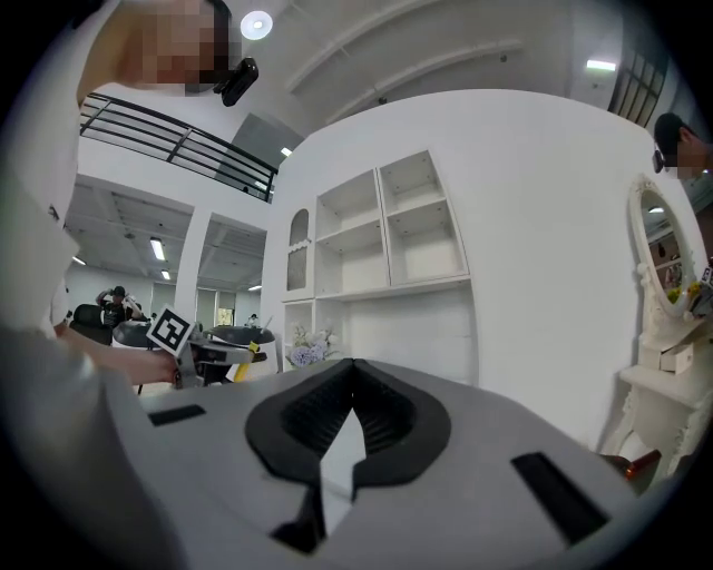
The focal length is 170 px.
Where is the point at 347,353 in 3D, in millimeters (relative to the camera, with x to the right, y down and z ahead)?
(-55, 463, 1010)

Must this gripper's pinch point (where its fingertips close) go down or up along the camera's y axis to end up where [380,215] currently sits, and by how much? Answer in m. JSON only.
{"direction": "up", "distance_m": 0.342}

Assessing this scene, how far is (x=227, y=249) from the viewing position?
2.756 meters

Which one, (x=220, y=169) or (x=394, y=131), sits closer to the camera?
(x=394, y=131)

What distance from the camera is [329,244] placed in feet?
3.140

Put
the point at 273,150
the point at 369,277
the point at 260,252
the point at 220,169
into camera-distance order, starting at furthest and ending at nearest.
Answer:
1. the point at 273,150
2. the point at 260,252
3. the point at 220,169
4. the point at 369,277

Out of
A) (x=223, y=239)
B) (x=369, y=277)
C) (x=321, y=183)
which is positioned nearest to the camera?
(x=369, y=277)

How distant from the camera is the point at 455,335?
69.5 cm

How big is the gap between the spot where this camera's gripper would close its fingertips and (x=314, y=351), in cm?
39.7

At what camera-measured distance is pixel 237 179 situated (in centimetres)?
195.2

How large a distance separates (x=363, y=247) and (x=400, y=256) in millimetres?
303

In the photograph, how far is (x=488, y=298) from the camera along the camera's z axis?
520mm

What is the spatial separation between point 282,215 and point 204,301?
6.080m

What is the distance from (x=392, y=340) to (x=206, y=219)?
226.1 cm

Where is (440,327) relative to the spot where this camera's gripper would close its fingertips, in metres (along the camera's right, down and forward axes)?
(0.414, 0.175, 0.632)

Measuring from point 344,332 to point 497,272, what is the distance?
857 millimetres

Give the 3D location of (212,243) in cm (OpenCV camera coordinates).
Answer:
(-252.4, -65.3, 239.4)

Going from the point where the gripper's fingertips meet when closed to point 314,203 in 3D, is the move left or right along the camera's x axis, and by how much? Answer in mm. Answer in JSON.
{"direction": "left", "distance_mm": 243}

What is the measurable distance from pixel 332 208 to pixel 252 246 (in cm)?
235.9

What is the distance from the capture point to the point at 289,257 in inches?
39.76

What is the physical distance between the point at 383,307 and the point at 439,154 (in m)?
0.974

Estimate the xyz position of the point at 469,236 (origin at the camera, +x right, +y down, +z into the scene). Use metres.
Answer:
(0.502, -0.193, 0.646)

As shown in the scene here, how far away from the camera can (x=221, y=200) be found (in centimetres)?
163.1

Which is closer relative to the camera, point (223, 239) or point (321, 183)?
point (321, 183)

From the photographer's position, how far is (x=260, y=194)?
2.405 m

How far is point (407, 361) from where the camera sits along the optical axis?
2.608 ft
